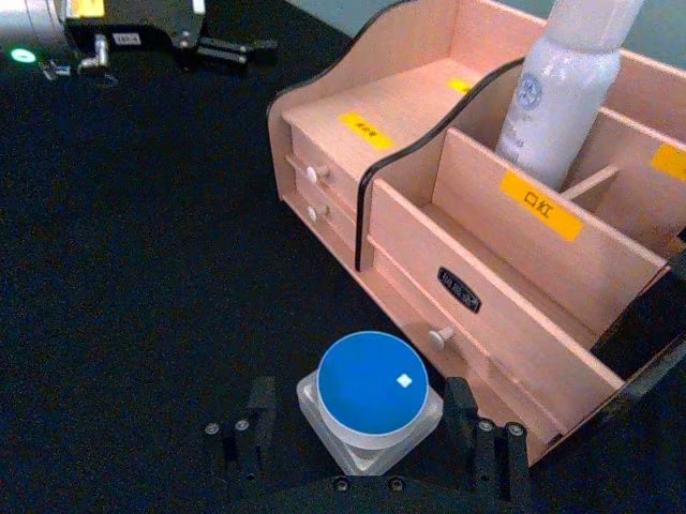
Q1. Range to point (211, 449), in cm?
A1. 13.0 cm.

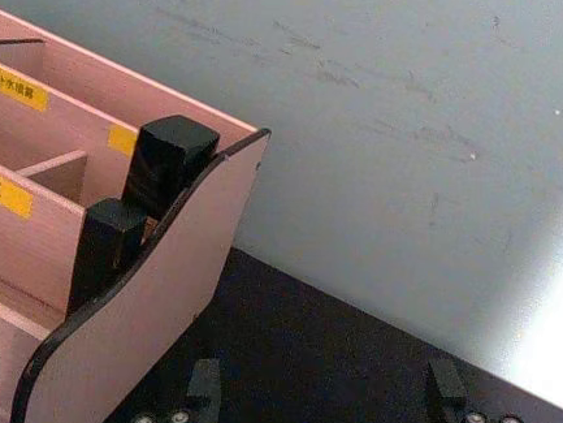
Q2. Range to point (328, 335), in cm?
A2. 38.6 cm.

